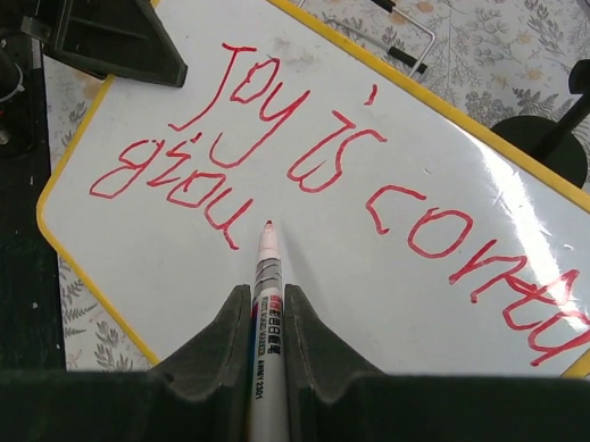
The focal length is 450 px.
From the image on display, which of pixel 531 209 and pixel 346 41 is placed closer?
pixel 531 209

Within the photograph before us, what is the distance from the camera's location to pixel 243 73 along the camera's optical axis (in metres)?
0.247

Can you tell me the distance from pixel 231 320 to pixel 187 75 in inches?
7.65

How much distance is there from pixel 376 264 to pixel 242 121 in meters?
0.106

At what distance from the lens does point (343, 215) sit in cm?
22.3

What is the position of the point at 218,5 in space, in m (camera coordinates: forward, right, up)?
(0.255, -0.043, 0.122)

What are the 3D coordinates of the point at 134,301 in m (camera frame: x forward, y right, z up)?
(0.267, -0.098, -0.049)

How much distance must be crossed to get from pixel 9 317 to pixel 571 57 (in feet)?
2.365

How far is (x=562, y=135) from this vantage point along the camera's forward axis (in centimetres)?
45.6

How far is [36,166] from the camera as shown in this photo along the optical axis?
0.507 metres

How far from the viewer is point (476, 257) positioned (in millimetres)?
199

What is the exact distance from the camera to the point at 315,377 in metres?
0.076

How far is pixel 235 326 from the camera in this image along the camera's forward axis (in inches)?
4.09

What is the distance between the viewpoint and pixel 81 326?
43.4cm

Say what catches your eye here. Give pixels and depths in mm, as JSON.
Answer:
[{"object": "red-tipped marker", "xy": [267, 261], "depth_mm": 165}]

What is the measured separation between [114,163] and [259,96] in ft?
0.348

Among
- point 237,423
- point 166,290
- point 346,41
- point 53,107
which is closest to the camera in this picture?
point 237,423

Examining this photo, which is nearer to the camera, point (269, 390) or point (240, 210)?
point (269, 390)
